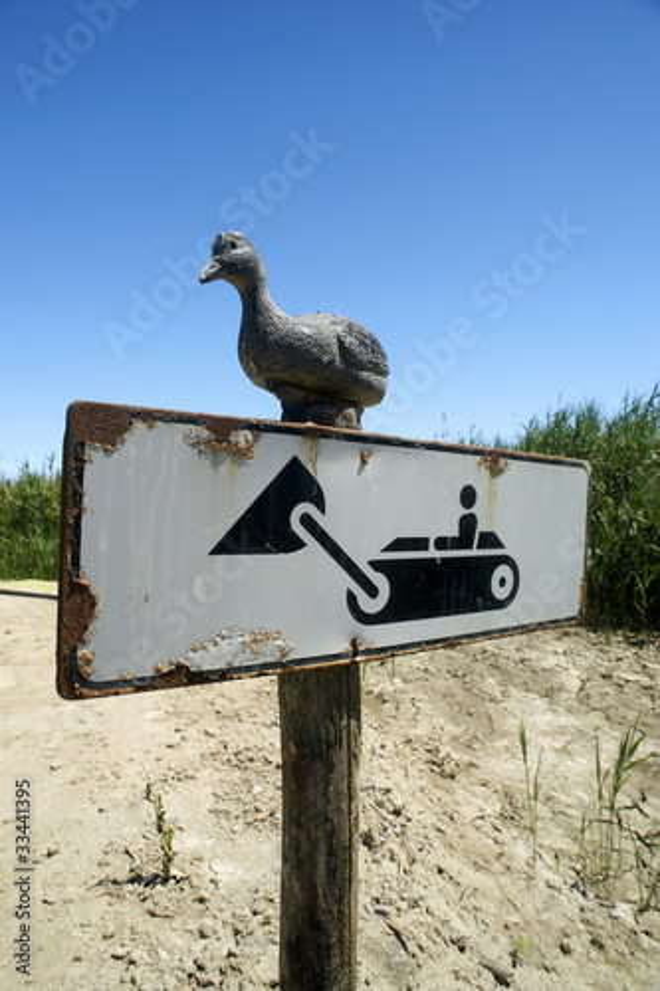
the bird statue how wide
The true width of the bird statue is 0.146 metres.
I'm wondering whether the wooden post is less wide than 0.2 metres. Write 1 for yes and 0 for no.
1
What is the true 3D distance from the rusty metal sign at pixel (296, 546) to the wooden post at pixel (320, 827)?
Going straight from the rusty metal sign at pixel (296, 546) to the wooden post at pixel (320, 827) covers 0.404 metres.
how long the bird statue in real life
Physically, the bird statue is about 0.320 metres in length.
